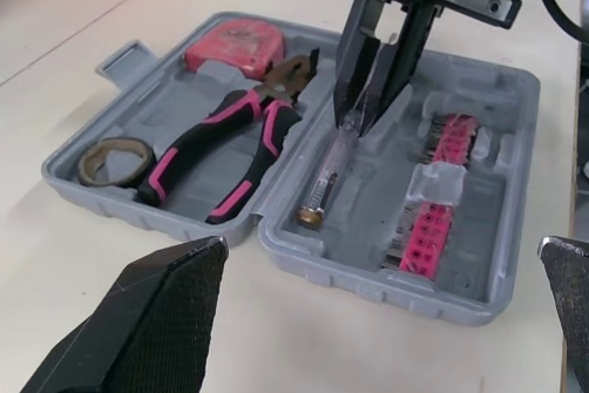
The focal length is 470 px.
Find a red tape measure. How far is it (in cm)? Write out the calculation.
Location: (236, 43)
Opposite edges: (198, 41), (283, 53)
Apparent size = sqrt((283 - 198)^2 + (53 - 41)^2) = 86 px
Actual size: about 6.1 cm
Distance from the camera = focal length * actual size / apparent size = 470 * 6.1 / 86 = 33.3 cm
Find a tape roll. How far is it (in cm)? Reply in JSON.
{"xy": [114, 158], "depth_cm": 25.7}
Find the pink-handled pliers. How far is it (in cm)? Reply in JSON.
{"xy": [273, 133], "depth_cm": 26.7}
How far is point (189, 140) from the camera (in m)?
0.25
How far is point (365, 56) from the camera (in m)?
0.24
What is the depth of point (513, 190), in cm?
24.4
